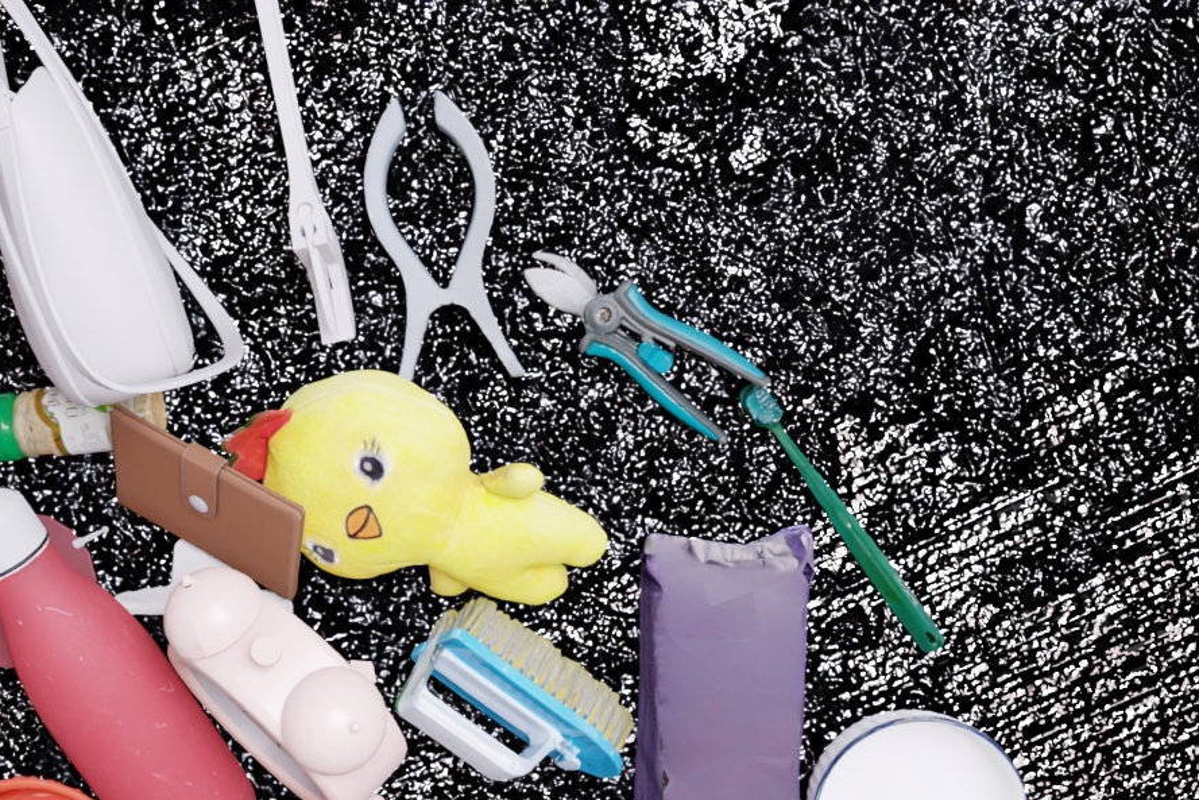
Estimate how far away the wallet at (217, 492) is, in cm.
67.6
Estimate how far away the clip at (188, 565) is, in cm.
71.6
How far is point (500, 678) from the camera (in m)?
0.667
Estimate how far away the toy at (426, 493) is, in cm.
67.4
